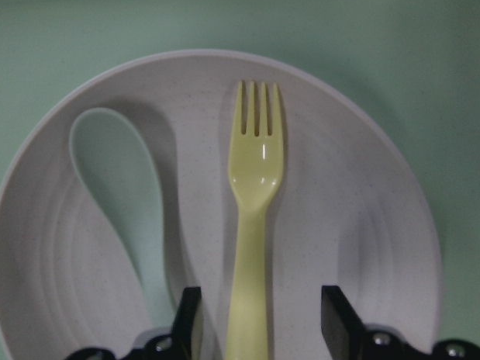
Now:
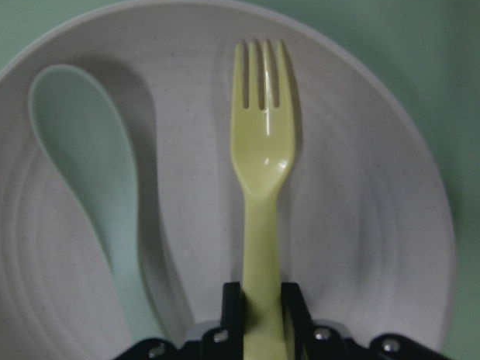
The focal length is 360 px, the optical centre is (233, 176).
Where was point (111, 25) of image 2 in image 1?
[140, 74]
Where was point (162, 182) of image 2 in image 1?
[183, 205]
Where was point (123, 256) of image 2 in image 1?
[151, 271]
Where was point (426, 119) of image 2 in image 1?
[411, 144]
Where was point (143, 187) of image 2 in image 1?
[166, 210]
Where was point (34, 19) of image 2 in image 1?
[69, 67]
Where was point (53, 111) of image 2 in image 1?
[89, 146]
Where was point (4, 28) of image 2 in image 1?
[43, 75]
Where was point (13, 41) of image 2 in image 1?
[51, 86]
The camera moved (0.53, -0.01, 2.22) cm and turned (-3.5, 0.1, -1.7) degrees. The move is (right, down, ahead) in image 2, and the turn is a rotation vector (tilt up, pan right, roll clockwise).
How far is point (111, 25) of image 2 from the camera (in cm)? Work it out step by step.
Match in image 1: (140, 74)
Lens distortion: small
Corrected for the turn = (140, 74) rotated by (3.5, -0.1, 1.7) degrees = (141, 47)
Parallax in x = 141 - 111 = 30 px
Pixels from centre = 141 - 233 = -92 px
Depth = (focal length * move right - pixels from centre * move ahead) / parallax = (360 * 0.53 - (-92) * 2.22) / 30 = (190.8 - (-204.24)) / 30 = 395.04 / 30 = 13.2 cm
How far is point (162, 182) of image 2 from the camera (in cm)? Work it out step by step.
Match in image 1: (183, 205)
Lens distortion: small
Corrected for the turn = (183, 205) rotated by (3.5, -0.1, 1.7) degrees = (182, 181)
Parallax in x = 182 - 162 = 20 px
Pixels from centre = 182 - 233 = -51 px
Depth = (focal length * move right - pixels from centre * move ahead) / parallax = (360 * 0.53 - (-51) * 2.22) / 20 = (190.8 - (-113.22)) / 20 = 304.02 / 20 = 15.2 cm
